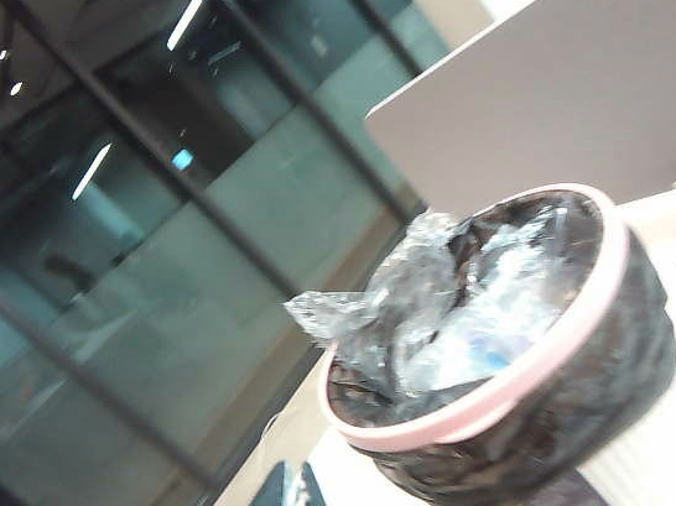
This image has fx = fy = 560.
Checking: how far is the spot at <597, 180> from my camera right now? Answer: 32 in or so.
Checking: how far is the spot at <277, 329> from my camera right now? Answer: 128 in or so.
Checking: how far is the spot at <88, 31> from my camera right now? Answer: 125 in or so.
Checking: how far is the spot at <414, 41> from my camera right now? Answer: 171 in or so.
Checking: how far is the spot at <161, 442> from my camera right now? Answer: 110 in or so.
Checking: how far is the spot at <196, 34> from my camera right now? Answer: 139 in or so.
